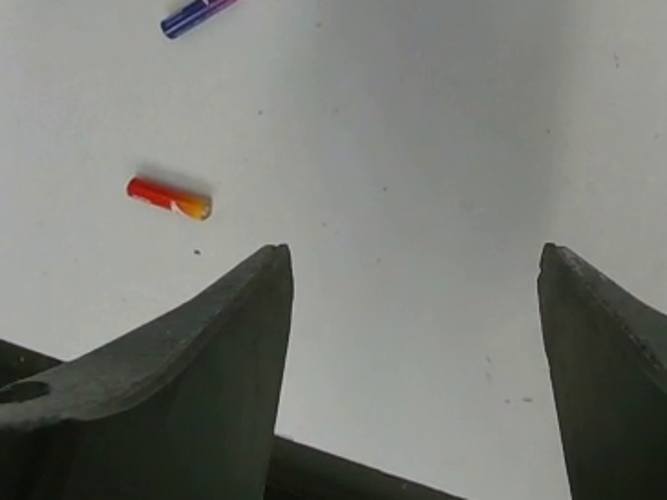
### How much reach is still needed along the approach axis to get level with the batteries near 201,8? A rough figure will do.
about 20 centimeters

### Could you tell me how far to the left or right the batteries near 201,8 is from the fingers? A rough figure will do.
left: 10 centimeters

